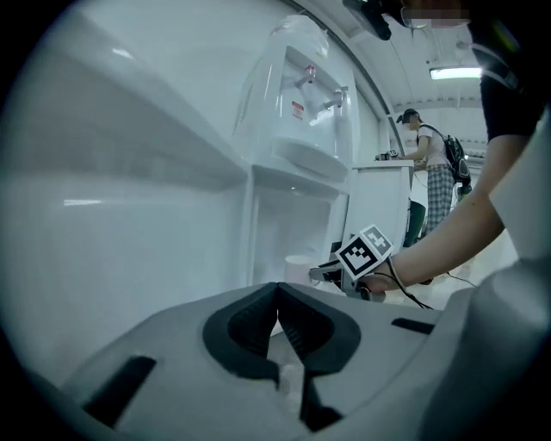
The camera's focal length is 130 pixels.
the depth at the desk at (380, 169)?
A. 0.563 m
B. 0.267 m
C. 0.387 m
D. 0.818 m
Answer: D
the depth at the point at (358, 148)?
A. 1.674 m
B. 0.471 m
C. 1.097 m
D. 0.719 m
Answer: C
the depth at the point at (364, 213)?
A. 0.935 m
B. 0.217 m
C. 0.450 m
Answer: A
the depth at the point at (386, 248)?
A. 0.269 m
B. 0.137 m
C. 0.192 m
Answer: C
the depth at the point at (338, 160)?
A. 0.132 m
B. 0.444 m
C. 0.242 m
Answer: C
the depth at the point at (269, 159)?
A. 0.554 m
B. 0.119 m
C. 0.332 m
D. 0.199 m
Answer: D
